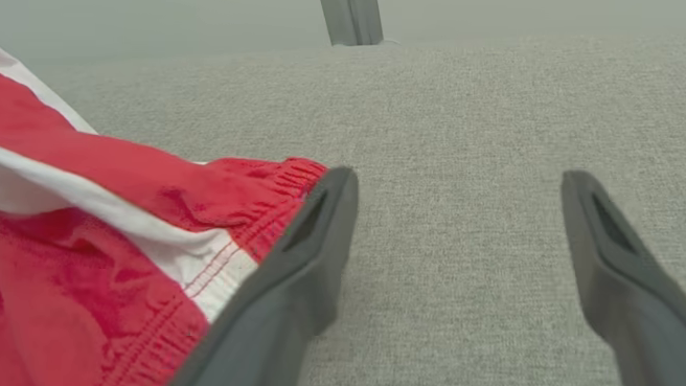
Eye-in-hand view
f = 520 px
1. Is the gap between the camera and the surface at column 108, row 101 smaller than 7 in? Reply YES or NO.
NO
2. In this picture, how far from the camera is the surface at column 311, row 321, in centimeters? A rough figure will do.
About 9 cm from the camera.
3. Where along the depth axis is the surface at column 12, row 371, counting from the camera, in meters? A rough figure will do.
The camera is 0.18 m from the surface at column 12, row 371.
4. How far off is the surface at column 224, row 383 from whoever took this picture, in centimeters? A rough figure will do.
Roughly 7 cm.
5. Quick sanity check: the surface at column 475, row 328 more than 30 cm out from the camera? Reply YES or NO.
NO
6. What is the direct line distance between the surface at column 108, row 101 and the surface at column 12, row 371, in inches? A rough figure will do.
Somewhere around 10 in.
